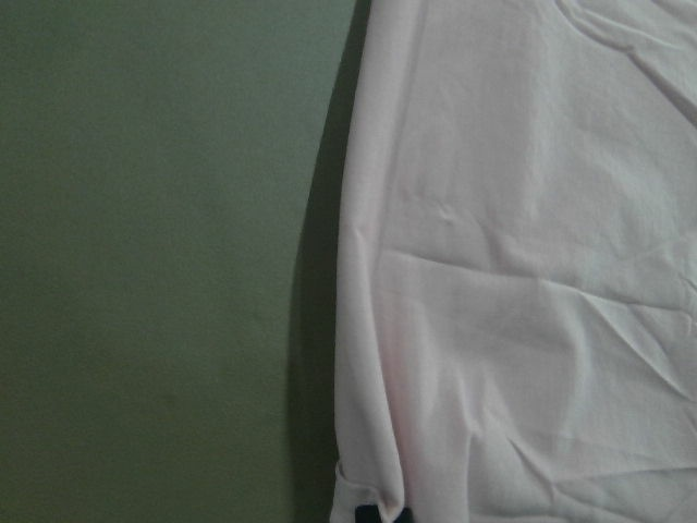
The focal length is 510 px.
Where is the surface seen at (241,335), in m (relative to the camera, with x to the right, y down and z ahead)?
(-0.035, 0.023, 0.166)

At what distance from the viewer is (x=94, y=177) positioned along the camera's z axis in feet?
0.510

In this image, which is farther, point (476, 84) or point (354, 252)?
point (476, 84)

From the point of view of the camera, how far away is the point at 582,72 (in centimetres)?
22.3

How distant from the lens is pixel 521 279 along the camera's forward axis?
0.202m

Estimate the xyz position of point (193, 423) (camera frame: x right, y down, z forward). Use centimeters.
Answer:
(-4.9, 5.0, 15.9)

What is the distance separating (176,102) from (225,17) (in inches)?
1.40

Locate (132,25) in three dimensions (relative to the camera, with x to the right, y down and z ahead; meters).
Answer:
(-0.070, -0.077, 0.163)

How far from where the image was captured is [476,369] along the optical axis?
19.1cm

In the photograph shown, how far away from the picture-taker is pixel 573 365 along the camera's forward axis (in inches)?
8.17

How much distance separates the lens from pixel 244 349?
166 millimetres

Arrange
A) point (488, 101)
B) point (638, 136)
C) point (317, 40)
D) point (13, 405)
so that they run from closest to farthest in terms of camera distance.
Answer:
1. point (13, 405)
2. point (317, 40)
3. point (488, 101)
4. point (638, 136)

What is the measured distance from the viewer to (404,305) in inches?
7.24

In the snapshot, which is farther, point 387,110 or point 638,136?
point 638,136

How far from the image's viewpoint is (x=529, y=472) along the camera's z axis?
0.194 metres

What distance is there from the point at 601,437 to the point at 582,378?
26 millimetres

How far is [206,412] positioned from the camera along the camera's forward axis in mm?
161

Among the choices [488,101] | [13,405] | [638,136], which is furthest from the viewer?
[638,136]

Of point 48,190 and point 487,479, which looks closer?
point 48,190

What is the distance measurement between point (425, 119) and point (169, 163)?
95 millimetres

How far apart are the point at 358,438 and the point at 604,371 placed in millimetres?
119

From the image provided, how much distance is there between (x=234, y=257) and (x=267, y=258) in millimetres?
11

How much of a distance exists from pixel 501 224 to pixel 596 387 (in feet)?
0.262
